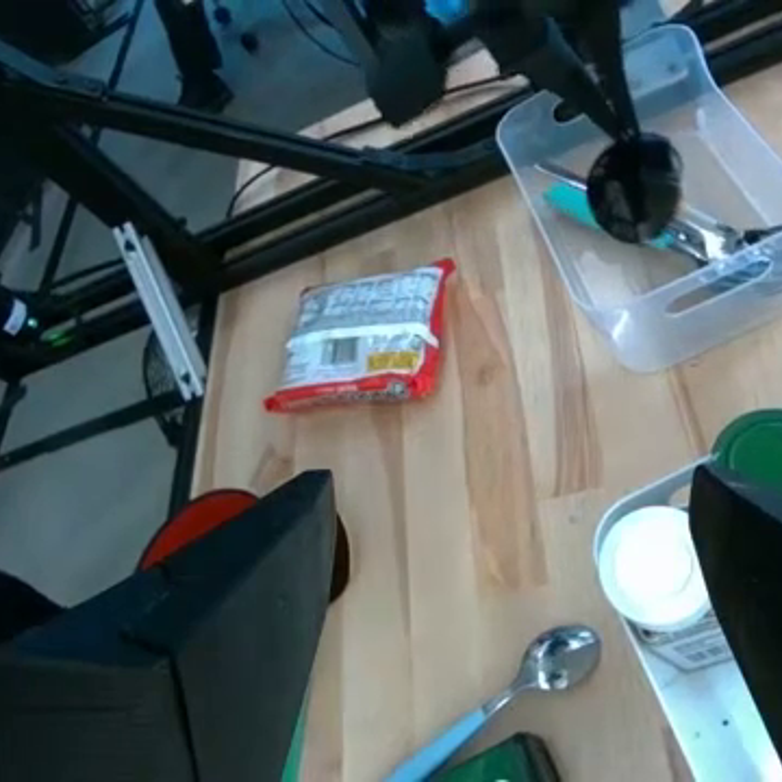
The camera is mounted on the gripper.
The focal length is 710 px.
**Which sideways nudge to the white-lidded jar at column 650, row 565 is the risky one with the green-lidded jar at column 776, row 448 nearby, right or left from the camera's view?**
right

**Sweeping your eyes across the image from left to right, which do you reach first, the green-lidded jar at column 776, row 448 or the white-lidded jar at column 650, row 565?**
the white-lidded jar

